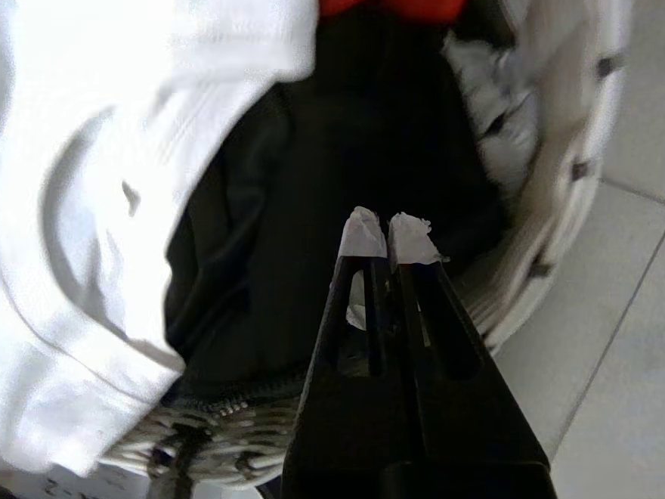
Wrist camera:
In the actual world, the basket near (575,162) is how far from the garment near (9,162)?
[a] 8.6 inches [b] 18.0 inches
[a]
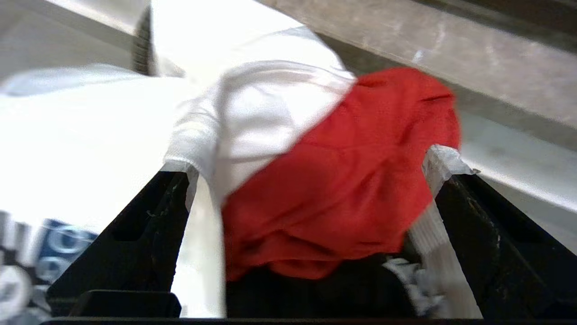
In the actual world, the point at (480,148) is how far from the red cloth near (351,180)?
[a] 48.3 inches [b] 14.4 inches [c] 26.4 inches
[b]
